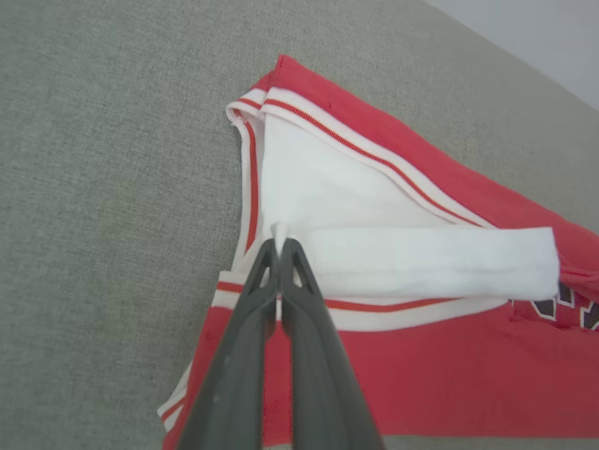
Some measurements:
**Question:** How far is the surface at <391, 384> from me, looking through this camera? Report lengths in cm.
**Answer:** About 14.6 cm.

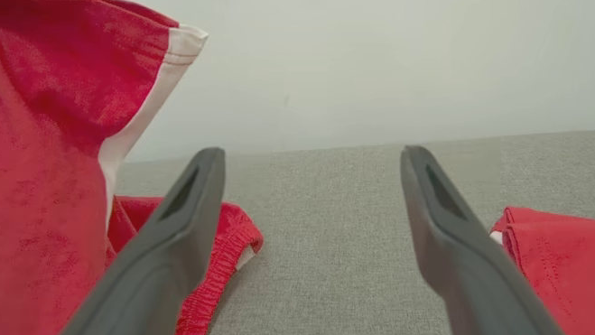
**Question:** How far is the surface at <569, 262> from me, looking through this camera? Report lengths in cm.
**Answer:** About 24.5 cm.

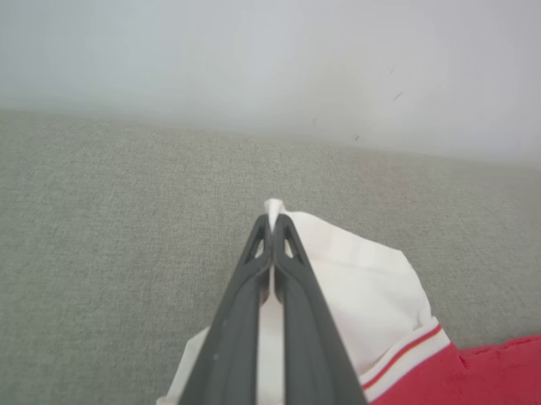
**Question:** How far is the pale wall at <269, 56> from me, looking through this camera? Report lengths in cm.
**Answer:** About 35.1 cm.

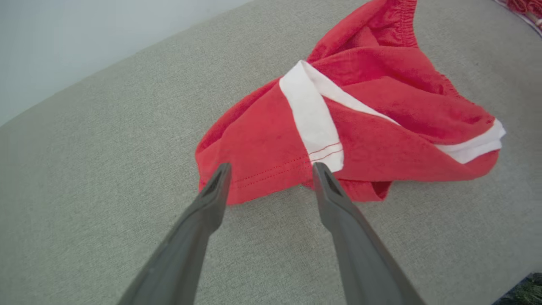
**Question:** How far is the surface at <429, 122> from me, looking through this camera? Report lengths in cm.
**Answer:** About 14.6 cm.

